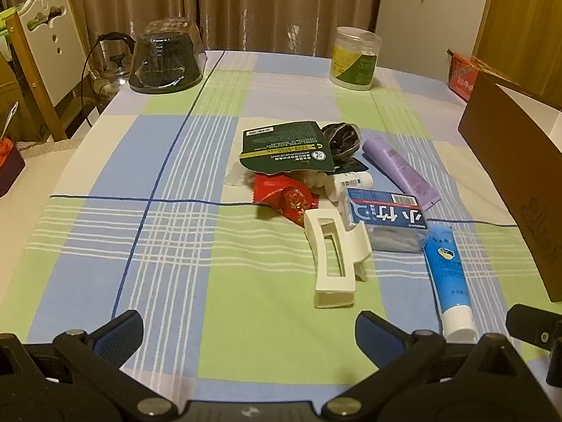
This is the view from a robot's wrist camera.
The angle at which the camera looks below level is 46°.
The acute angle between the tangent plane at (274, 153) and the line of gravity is 78°.
